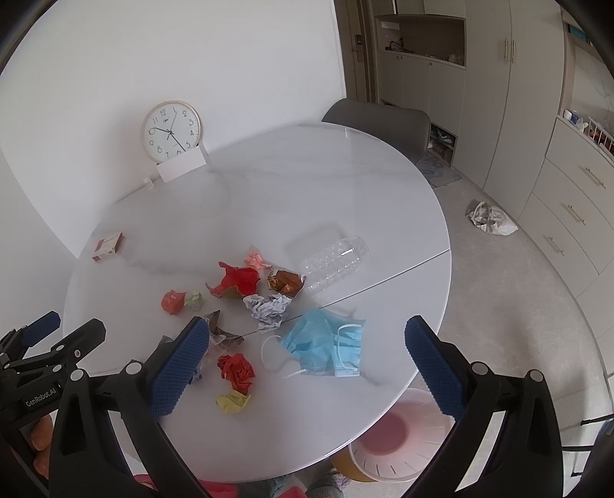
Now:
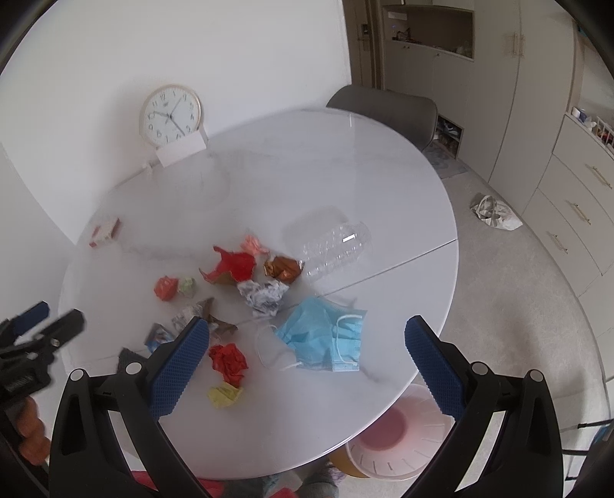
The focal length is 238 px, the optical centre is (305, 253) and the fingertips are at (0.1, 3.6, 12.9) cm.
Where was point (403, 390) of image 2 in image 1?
[403, 391]
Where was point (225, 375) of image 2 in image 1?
[234, 383]
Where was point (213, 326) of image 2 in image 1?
[221, 338]
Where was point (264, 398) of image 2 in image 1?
[271, 403]
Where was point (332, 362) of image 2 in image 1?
[335, 368]
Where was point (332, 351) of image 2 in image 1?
[334, 358]
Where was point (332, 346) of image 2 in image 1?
[334, 353]
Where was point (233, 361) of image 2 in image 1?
[241, 369]
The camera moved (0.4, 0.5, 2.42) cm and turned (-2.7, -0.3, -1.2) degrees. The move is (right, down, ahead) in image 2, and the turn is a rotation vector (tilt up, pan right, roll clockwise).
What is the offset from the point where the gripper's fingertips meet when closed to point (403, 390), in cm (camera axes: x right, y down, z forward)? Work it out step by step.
In image 1: (403, 391)
Lens distortion: too large to triangulate
Depth ≈ 26.3 cm
Right of the camera ≈ 13.2 cm
Down from the camera ≈ 18.6 cm
From the fingertips = (right, down, depth) - fingertips = (13.2, 18.6, 26.3) - (0.1, 3.6, 12.9) = (13.1, 15.0, 13.4) cm
Between the fingers? no
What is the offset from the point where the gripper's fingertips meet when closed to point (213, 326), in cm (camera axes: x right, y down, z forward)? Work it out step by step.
In image 1: (221, 338)
Lens distortion: small
With the camera's turn undone = (221, 338) rotated by (2.7, 0.3, 1.2) degrees = (222, 324)
Parallax in x = 222 - 213 = 9 px, too small to triangulate
Depth ≈ 33.2 cm
Right of the camera ≈ -14.1 cm
Down from the camera ≈ 11.2 cm
From the fingertips = (right, down, depth) - fingertips = (-14.1, 11.2, 33.2) - (0.1, 3.6, 12.9) = (-14.2, 7.6, 20.3) cm
Between the fingers? no
